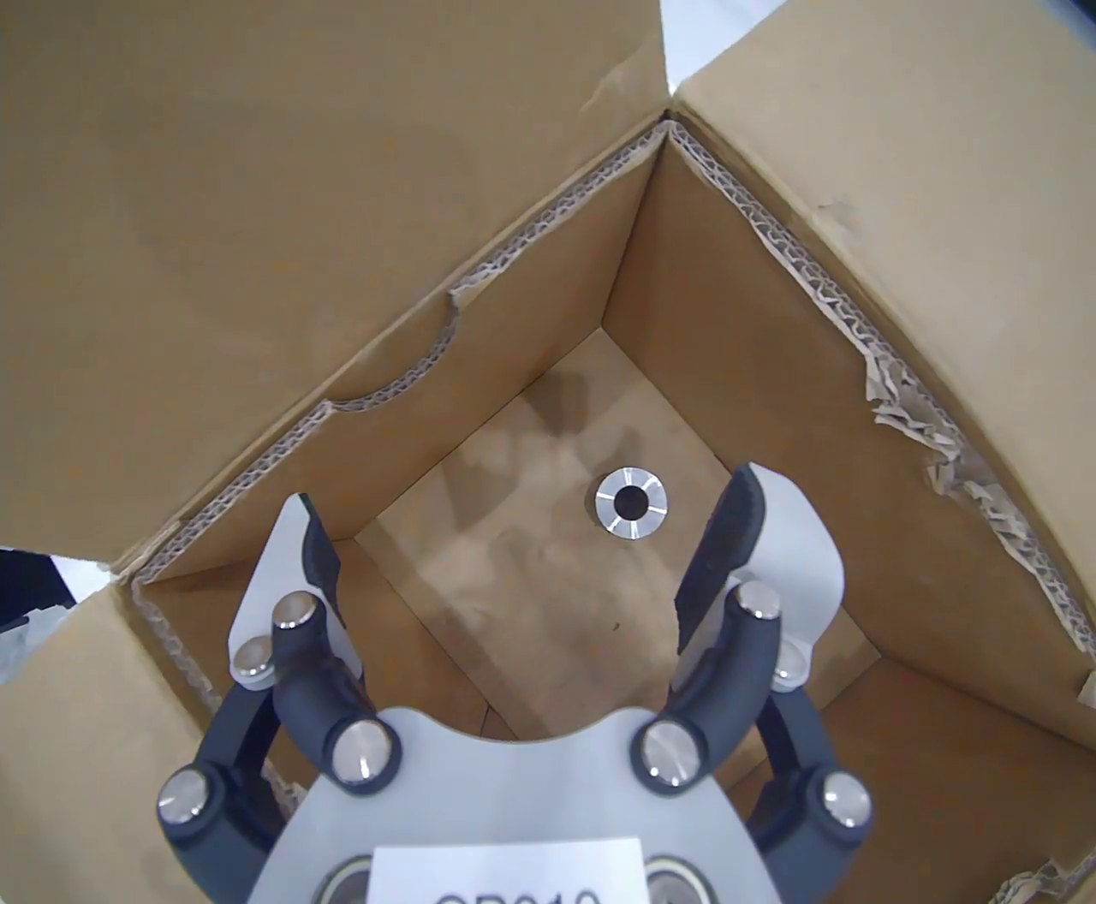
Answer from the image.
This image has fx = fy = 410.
need width of the shiny metal disc seen at x=629, y=500
Answer: 38 mm.
Which is closer to the camera if you compare the shiny metal disc seen at x=629, y=500 and the box?
Answer: The box.
